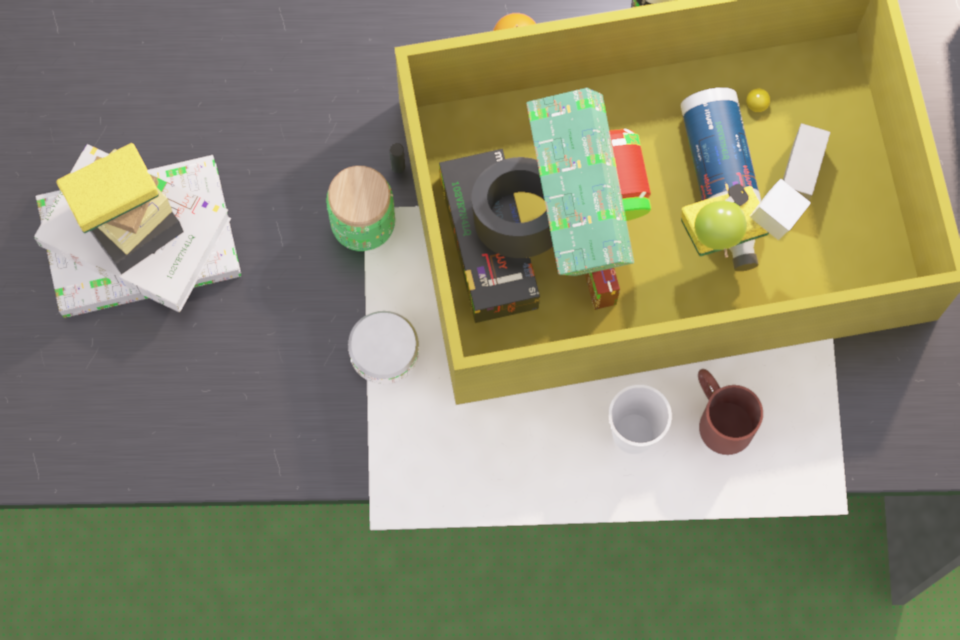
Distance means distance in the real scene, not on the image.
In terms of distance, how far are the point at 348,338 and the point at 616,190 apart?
386mm

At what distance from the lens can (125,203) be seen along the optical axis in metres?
2.37

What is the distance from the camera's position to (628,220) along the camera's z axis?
2.50m

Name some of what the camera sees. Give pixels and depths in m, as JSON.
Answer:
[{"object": "cylinder", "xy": [397, 158], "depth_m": 2.543}]

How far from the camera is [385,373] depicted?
2.49m

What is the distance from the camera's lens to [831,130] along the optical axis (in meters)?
2.61

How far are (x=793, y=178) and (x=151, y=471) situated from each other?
0.85 meters

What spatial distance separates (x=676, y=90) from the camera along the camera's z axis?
2623mm

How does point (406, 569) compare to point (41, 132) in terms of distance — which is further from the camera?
point (406, 569)

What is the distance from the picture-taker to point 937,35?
104.28 inches

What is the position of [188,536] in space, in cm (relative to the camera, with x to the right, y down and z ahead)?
(-47.3, 35.1, 337.3)

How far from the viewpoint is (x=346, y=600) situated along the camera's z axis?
3.35 meters

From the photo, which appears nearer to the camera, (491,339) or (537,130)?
(537,130)

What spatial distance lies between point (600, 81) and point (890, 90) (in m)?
0.36

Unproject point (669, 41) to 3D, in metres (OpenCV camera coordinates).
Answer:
(0.233, -0.343, 2.560)

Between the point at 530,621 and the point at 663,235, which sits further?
the point at 530,621

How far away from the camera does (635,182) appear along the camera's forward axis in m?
2.44

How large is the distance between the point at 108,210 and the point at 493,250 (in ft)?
1.49
